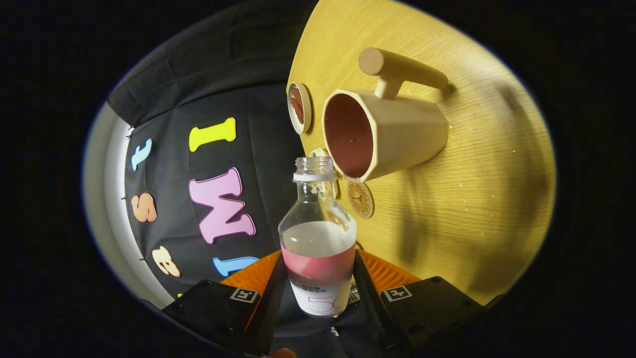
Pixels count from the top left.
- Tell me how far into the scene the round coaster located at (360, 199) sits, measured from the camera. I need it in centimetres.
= 35.0
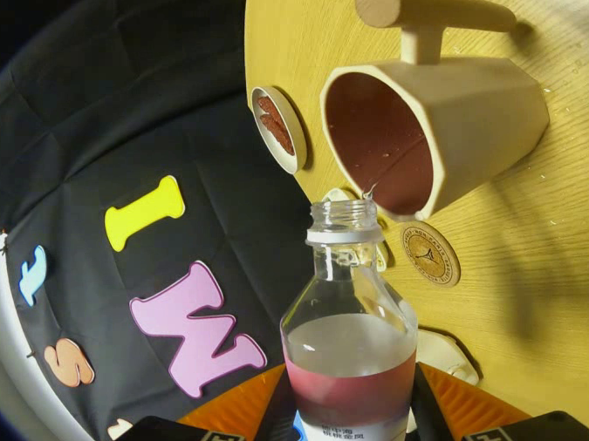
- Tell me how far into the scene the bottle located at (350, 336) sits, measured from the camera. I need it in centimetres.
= 9.5
